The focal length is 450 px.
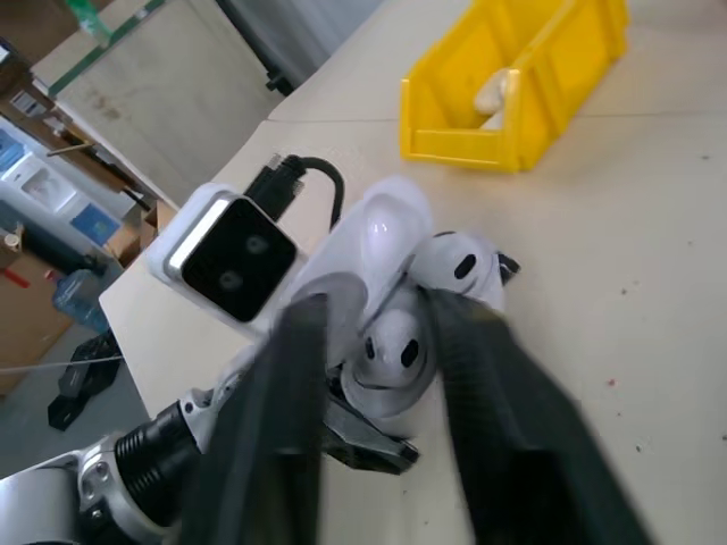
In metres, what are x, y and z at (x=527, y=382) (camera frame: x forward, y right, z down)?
(0.069, 0.026, 0.017)

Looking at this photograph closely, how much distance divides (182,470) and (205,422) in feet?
0.09

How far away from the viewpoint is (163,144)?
106.2cm

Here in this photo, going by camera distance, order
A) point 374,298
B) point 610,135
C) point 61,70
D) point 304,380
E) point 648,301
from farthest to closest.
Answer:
point 61,70 > point 610,135 > point 648,301 > point 374,298 > point 304,380

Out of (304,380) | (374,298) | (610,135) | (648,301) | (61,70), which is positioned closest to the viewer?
(304,380)

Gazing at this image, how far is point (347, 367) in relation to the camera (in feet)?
0.39

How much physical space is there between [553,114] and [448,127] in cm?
9.9

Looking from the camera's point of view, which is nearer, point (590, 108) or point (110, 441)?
point (110, 441)

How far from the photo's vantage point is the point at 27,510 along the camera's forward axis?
0.714ft

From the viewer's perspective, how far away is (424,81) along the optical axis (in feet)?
1.20

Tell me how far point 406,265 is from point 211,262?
0.271 ft

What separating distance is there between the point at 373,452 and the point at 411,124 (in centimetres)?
29.9

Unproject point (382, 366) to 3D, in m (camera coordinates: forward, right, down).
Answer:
(0.112, 0.006, 0.024)

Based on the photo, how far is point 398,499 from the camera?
0.23 metres

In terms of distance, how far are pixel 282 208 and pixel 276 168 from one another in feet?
0.07

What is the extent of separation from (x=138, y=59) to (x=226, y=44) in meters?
0.21

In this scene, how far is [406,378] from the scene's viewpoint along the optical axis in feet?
0.37

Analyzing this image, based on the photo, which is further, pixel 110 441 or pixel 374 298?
pixel 110 441

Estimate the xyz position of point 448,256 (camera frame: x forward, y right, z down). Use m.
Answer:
(0.123, 0.025, -0.004)

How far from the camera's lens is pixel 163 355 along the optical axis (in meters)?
0.46

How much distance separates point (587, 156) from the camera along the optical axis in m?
0.30

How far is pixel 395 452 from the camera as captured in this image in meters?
0.12

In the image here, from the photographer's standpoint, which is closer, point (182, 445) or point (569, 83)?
point (182, 445)
